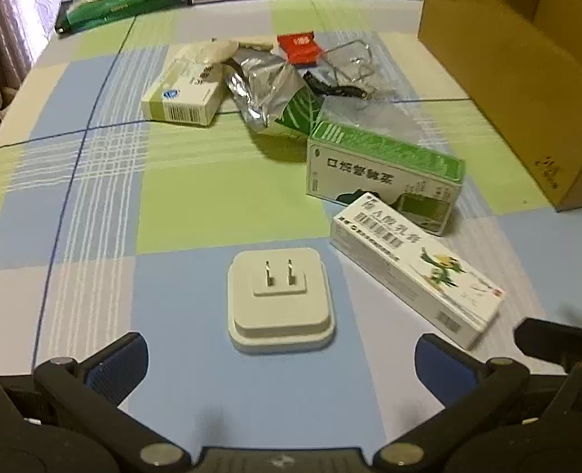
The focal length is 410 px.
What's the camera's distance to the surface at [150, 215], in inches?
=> 12.4 in.
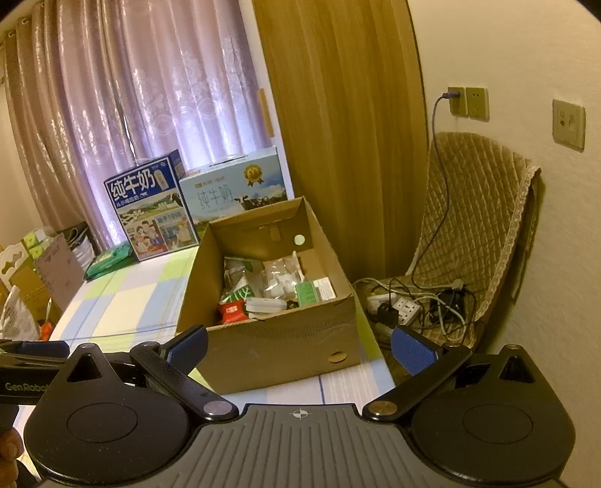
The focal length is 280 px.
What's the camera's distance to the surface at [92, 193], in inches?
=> 57.1 in.
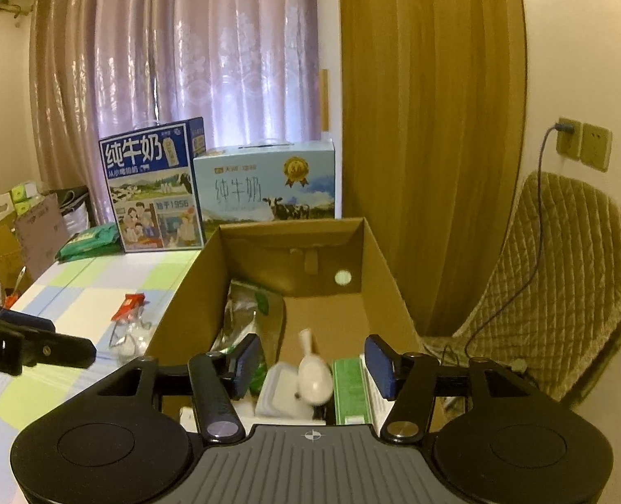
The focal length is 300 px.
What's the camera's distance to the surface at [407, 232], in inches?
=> 30.6 in.
